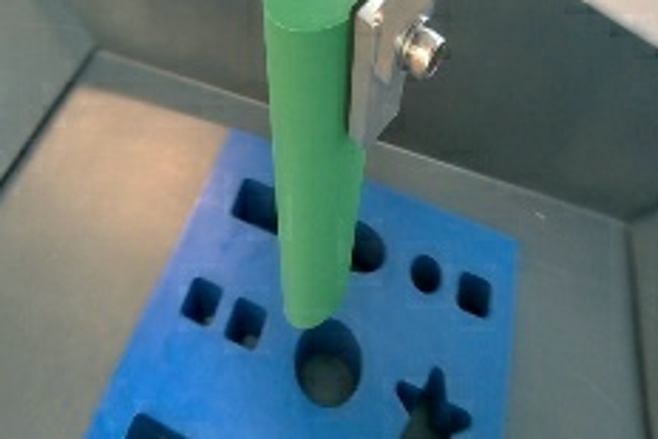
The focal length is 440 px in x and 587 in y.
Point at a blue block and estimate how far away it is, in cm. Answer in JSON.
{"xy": [216, 414], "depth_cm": 26.3}
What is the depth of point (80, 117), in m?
0.434
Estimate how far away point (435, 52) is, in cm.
10.9
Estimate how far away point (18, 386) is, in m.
0.316
